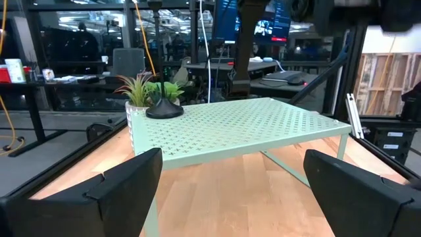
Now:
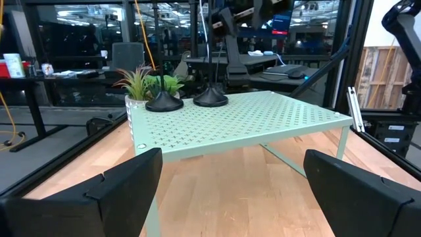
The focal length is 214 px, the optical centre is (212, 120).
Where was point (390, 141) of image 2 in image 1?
[389, 148]
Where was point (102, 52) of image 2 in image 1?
[103, 57]
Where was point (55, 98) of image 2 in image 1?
[55, 103]
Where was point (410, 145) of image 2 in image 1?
[409, 151]
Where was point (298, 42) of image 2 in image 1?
[298, 48]
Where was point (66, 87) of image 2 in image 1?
[67, 92]
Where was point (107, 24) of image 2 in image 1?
[108, 30]
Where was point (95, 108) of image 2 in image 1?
[95, 113]
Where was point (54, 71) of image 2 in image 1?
[55, 76]
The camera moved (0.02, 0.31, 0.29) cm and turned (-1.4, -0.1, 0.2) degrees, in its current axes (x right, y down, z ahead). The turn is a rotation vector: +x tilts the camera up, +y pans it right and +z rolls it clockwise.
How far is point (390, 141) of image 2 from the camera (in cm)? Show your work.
In image 1: (389, 148)
Lens distortion: small
With the camera's turn undone = (389, 148) rotated by (1.4, 0.1, -0.2) degrees = (389, 142)
Shift in x = 389 − 390 = -1 px, too small to triangulate
Depth by eye ≈ 72.4 cm
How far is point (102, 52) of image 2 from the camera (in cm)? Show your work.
In image 1: (103, 57)
Lens distortion: small
With the camera's turn undone = (103, 57) rotated by (1.4, 0.1, -0.2) degrees = (102, 52)
Shift in x = 102 − 102 = 0 px, too small to triangulate
Depth by eye ≈ 343.3 cm
